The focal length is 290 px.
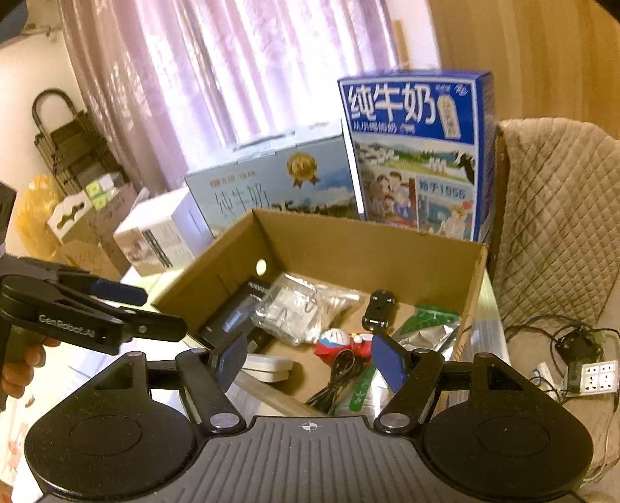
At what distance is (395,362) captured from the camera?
0.104 m

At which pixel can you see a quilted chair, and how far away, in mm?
(554, 232), 413 mm

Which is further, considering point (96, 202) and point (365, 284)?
point (96, 202)

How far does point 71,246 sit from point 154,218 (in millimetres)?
929

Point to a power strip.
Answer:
[591, 375]

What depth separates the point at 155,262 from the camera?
0.593 meters

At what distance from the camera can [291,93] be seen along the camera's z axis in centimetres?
118.7

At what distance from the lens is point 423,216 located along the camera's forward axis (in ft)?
1.459

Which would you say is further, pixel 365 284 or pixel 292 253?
pixel 292 253

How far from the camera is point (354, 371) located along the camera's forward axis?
1.000ft

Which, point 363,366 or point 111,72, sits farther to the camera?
point 111,72

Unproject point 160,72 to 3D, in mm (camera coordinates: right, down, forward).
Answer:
(-796, -1042, 1133)

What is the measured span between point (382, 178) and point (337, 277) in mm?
184

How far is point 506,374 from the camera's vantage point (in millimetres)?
69

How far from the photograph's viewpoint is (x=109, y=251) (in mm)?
1060

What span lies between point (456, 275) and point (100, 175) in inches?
82.91

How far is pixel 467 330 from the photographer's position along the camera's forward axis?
0.646ft

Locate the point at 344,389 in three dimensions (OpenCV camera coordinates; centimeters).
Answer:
(3.9, 13.7, 30.6)

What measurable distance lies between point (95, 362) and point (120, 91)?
1631 mm
